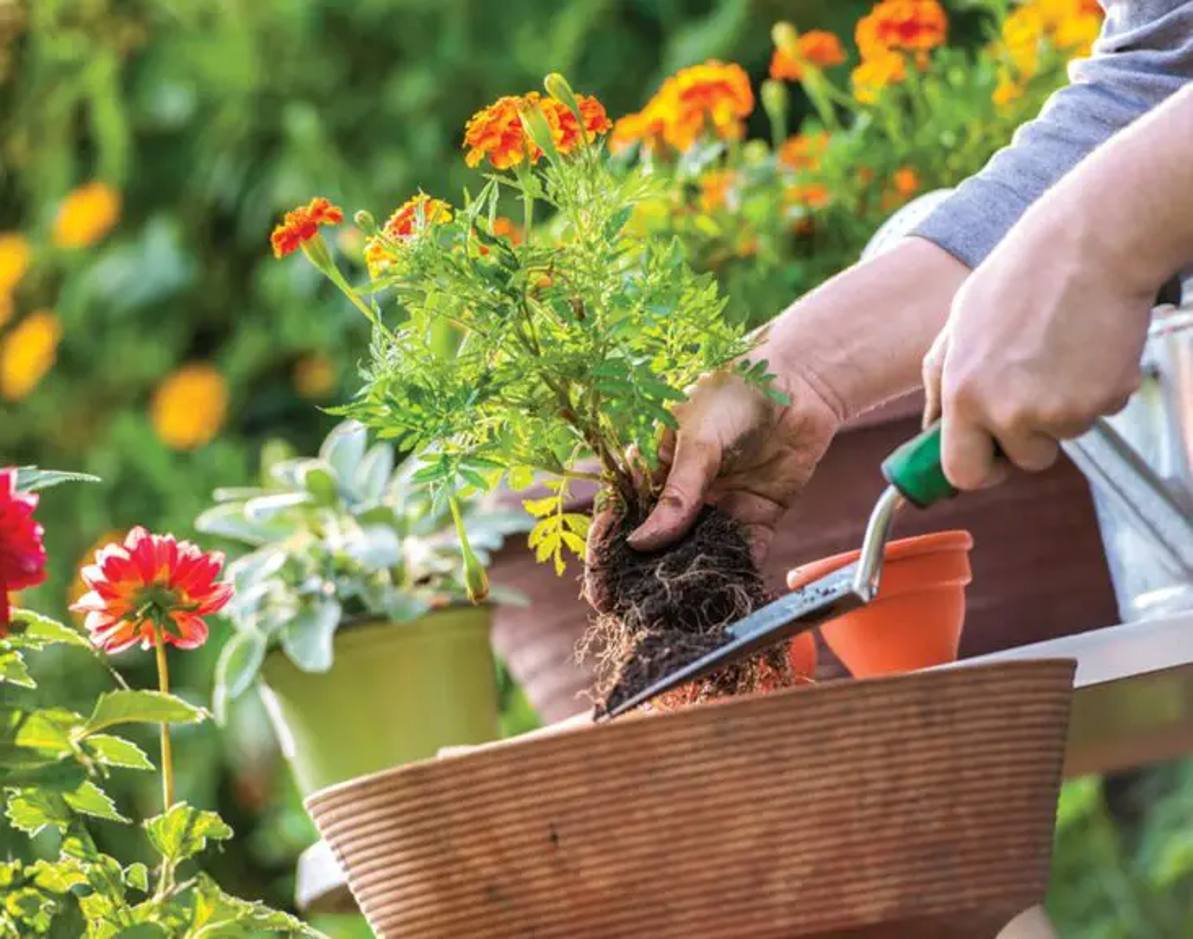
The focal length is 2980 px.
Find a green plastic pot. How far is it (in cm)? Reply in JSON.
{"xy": [385, 696], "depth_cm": 186.4}
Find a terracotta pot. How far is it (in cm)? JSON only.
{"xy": [902, 605], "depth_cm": 134.2}
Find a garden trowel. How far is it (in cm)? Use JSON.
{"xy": [832, 589], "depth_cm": 115.2}
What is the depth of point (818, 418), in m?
1.359
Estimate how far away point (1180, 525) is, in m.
1.422
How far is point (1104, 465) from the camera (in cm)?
144.2
